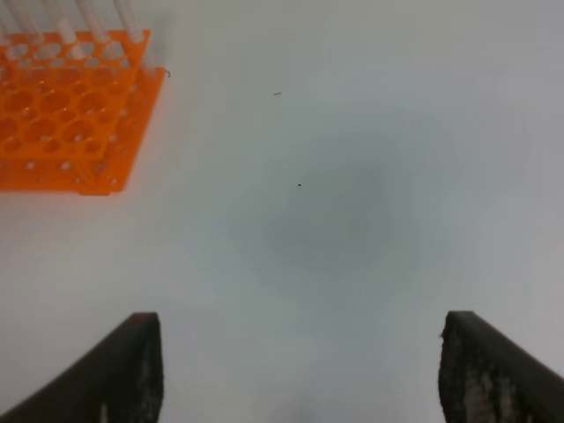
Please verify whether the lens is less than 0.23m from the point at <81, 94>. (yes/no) No.
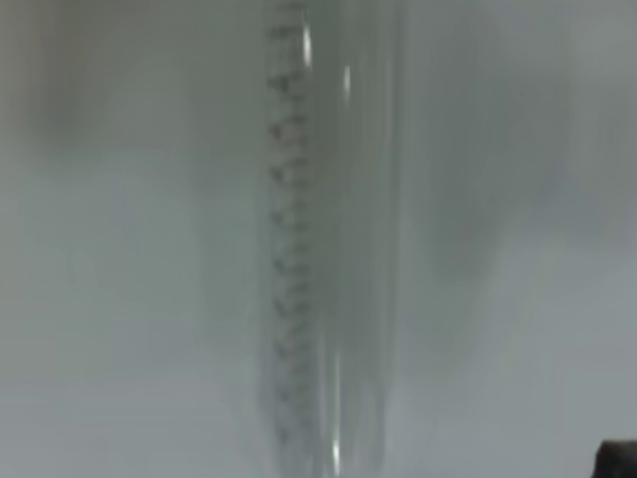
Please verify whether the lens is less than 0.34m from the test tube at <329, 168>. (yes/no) Yes.
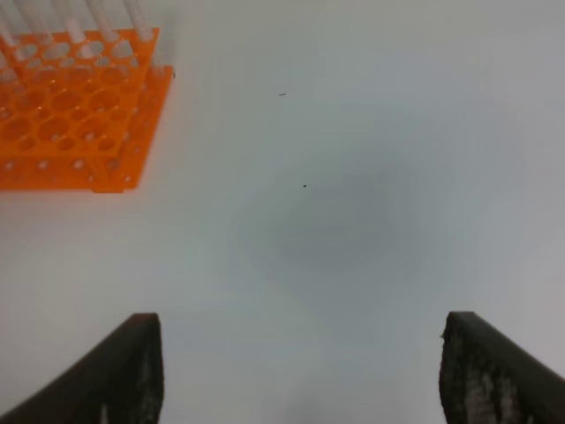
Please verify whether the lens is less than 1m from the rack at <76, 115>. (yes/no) Yes.
